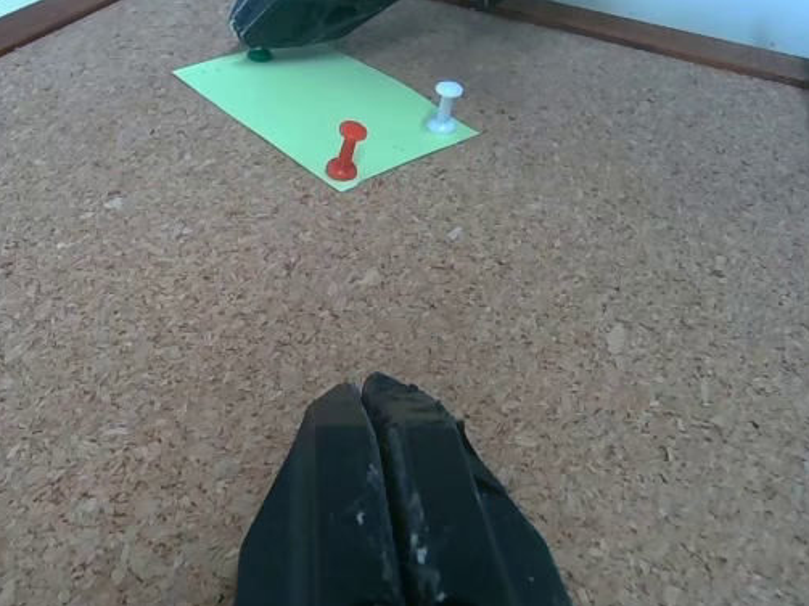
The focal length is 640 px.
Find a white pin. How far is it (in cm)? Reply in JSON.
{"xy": [441, 124], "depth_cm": 17.0}
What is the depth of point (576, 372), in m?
0.115
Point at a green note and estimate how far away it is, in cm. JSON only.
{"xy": [295, 97], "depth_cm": 17.7}
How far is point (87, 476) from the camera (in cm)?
9.7
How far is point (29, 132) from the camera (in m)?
0.161
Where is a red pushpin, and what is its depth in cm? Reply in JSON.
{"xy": [341, 169], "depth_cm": 15.2}
